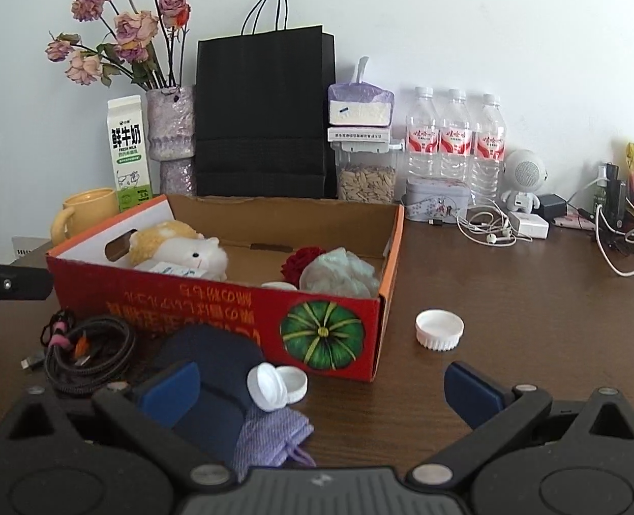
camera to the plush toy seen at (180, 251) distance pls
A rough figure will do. 38 cm
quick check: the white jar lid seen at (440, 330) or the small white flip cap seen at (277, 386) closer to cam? The small white flip cap
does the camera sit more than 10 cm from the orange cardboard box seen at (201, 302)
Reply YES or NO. YES
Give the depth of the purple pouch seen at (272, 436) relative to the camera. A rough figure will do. 20 cm
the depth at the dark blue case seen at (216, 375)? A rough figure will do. 21 cm
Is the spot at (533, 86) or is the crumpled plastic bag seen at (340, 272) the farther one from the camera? The spot at (533, 86)
